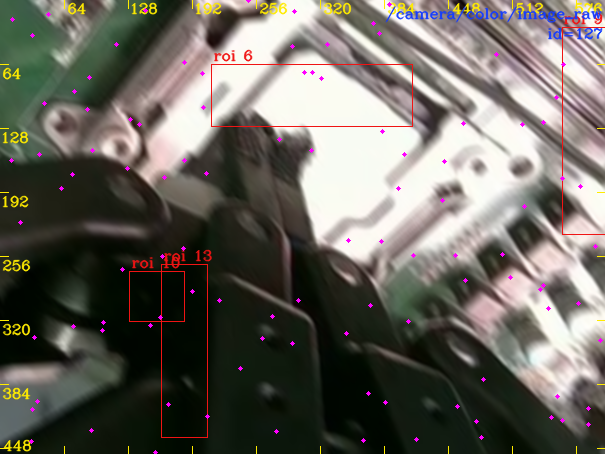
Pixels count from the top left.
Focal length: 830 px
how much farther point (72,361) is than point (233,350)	2 cm
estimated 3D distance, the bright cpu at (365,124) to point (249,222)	7 cm
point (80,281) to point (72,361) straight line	1 cm
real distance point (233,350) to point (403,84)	11 cm
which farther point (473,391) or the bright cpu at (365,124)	the bright cpu at (365,124)
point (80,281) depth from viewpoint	11 cm
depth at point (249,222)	13 cm
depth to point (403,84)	19 cm
